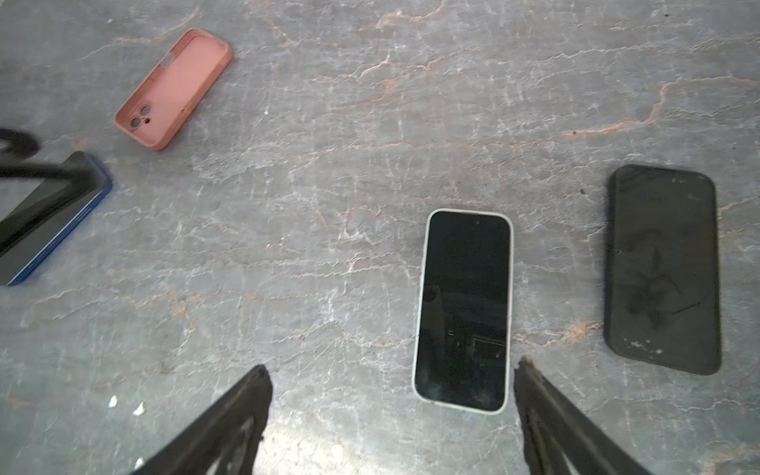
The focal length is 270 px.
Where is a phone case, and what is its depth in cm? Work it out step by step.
Pixel: (151, 116)
Edge pixels: (134, 138), (212, 35)
Size in pixels = sqrt((212 - 134)^2 + (138 - 35)^2) = 129 px
True size ≈ 15.4 cm
Distance = focal length * true size / size in pixels = 270 * 15.4 / 129 = 32.2 cm
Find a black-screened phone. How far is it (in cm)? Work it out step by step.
Pixel: (663, 312)
Edge pixels: (661, 364), (669, 169)
Size in pixels = sqrt((669 - 661)^2 + (364 - 169)^2) = 195 px
True size ≈ 14.9 cm
Distance = focal length * true size / size in pixels = 270 * 14.9 / 195 = 20.6 cm
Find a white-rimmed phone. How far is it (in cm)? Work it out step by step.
Pixel: (460, 373)
Edge pixels: (419, 306), (510, 314)
Size in pixels = sqrt((510 - 419)^2 + (314 - 306)^2) = 91 px
True size ≈ 7.4 cm
Distance = focal length * true size / size in pixels = 270 * 7.4 / 91 = 22.0 cm
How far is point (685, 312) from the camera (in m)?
0.204
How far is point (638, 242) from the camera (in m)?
0.220
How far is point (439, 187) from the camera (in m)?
0.262
